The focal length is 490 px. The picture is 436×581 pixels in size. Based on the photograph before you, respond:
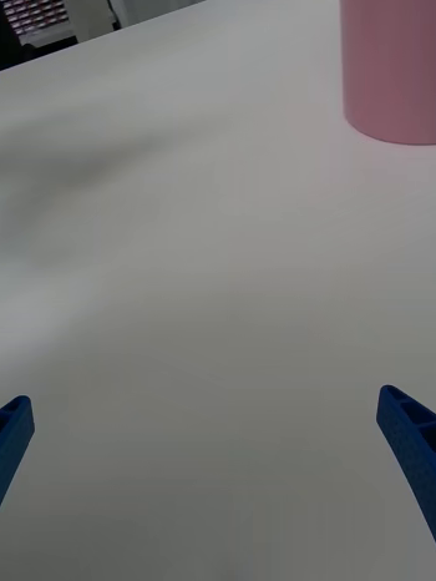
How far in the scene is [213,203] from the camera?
432 millimetres

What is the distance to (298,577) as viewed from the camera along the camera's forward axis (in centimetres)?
23.0

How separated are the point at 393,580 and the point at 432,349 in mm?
129

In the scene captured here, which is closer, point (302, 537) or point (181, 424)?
point (302, 537)

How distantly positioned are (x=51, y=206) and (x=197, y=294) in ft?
0.682

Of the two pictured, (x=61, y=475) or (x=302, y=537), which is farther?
(x=61, y=475)

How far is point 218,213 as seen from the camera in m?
0.421

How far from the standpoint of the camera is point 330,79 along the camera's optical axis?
0.550m

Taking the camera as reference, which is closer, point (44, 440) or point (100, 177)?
point (44, 440)

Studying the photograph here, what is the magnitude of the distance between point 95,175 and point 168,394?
283 millimetres

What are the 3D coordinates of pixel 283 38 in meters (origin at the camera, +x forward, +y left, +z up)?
(0.658, -0.090, 0.347)

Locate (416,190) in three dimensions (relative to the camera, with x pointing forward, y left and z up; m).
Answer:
(0.395, -0.160, 0.081)

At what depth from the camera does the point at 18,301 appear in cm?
39.2

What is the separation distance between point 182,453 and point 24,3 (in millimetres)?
3459

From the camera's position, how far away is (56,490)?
0.278 m

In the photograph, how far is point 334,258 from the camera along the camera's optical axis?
0.361 m

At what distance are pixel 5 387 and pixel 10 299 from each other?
88mm

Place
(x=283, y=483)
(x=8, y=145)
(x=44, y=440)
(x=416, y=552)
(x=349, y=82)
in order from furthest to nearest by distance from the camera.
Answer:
(x=8, y=145), (x=349, y=82), (x=44, y=440), (x=283, y=483), (x=416, y=552)

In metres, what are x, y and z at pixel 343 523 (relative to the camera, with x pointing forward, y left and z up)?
(0.242, -0.060, -0.112)

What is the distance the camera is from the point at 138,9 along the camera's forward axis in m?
2.318

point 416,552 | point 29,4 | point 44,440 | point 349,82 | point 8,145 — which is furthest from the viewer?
point 29,4

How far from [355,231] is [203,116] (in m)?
0.257

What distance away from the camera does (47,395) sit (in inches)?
12.74
